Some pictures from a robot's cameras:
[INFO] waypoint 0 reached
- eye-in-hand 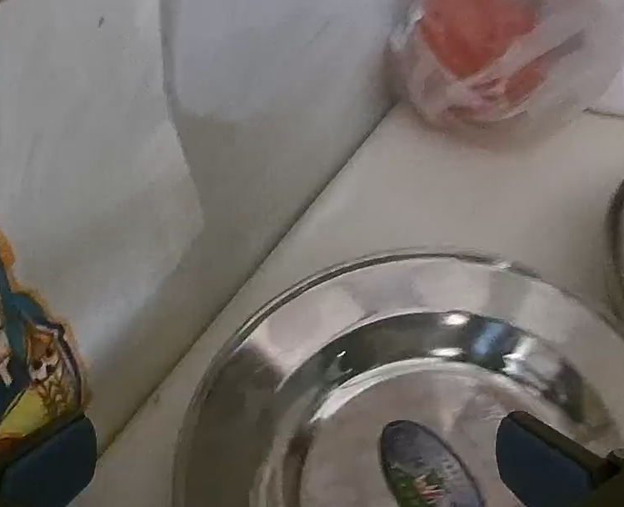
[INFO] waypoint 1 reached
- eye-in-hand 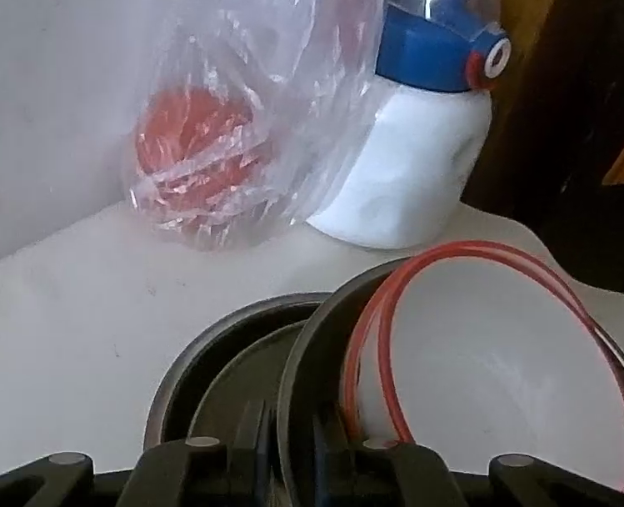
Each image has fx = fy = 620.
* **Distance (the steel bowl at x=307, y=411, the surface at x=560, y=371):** 0.09 meters
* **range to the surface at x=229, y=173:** 0.29 meters
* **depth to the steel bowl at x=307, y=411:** 0.14 meters
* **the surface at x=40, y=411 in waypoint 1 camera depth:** 0.23 meters
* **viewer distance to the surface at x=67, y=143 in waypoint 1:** 0.29 meters
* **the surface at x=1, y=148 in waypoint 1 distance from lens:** 0.26 meters
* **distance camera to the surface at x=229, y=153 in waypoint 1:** 0.28 meters
